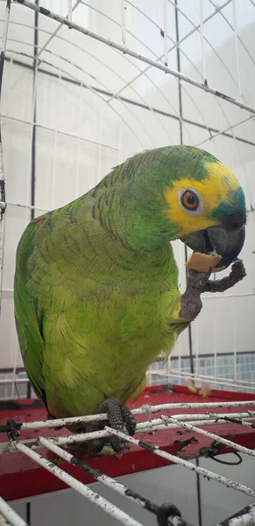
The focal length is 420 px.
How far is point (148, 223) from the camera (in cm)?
26.4
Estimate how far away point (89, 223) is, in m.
0.289
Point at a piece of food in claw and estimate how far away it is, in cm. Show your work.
Location: (203, 261)
Edges: (185, 263), (220, 259)
Size in the image = sqrt((220 - 185)**2 + (263 - 259)**2) = 35 px
Real size ~ 2.2 cm
Distance from the camera = focal length * real size / size in the image = 420 * 2.2 / 35 = 26.4 cm
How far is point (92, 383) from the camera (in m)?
0.296
